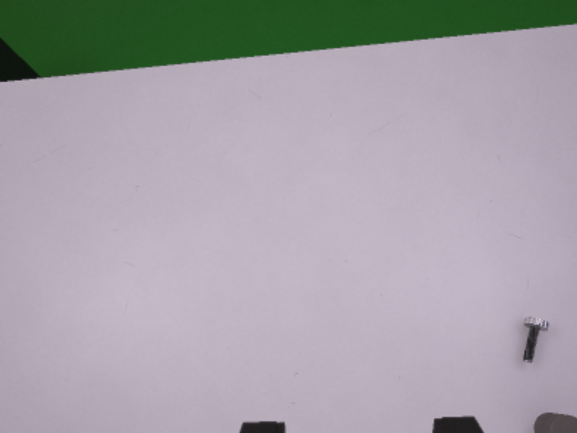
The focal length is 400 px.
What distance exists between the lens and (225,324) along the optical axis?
367 mm

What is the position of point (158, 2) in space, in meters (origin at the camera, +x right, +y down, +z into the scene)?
(-0.486, -0.808, 1.736)

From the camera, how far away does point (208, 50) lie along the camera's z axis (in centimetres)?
158.8

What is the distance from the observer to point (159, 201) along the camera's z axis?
0.436 metres

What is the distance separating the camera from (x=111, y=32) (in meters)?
1.709

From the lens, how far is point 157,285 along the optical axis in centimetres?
39.6

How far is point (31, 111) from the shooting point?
518 millimetres

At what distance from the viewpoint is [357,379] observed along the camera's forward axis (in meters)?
0.324

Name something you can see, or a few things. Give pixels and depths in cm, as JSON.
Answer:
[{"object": "bolt", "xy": [533, 337], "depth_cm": 29.9}]

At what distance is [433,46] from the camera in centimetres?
45.7

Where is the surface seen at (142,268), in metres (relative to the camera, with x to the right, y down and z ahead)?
(-0.140, 0.057, 0.407)
